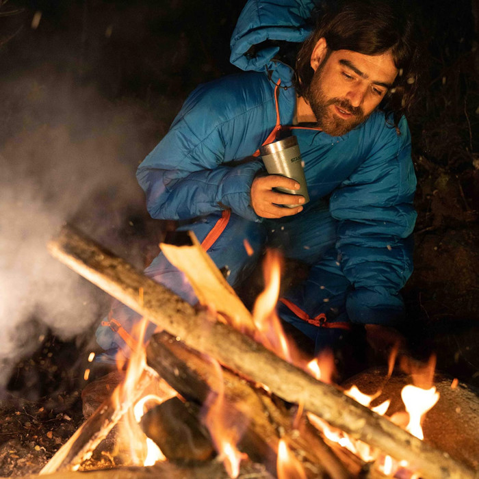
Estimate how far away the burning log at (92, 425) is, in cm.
109.5
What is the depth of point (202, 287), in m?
1.054
